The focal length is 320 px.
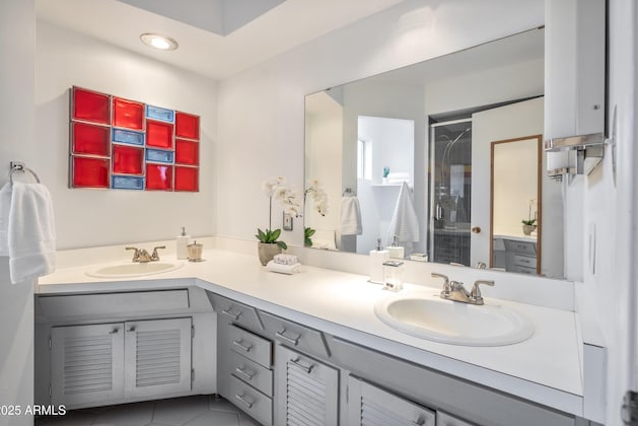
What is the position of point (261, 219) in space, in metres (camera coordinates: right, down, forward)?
(-0.43, 0.05, 2.34)

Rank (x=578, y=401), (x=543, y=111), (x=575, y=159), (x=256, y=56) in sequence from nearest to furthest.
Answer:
(x=578, y=401) < (x=575, y=159) < (x=543, y=111) < (x=256, y=56)

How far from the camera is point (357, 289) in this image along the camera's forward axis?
1483mm

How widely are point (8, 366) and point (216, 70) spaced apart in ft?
7.16

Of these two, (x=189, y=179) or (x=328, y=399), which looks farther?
(x=189, y=179)

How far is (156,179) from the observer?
90.4 inches

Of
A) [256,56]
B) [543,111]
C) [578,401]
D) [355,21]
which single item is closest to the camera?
[578,401]

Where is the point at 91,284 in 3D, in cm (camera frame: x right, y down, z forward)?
(-113, 36, 156)

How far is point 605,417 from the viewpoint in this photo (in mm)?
632

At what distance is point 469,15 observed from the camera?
1417mm

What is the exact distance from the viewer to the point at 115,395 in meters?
1.72

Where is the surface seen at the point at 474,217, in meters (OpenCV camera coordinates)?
(0.69, 0.02, 1.41)

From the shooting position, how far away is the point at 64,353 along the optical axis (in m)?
1.64

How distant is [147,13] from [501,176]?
6.61 ft

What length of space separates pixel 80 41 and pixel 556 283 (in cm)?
282

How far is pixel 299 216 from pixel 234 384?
3.47ft

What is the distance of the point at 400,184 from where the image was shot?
1614 millimetres

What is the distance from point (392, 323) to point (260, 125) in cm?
181

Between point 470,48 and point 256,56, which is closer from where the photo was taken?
point 470,48

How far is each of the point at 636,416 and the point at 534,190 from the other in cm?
115

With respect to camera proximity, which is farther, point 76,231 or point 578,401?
point 76,231

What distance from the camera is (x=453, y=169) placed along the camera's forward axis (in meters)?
1.46

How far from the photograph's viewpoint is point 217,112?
106 inches
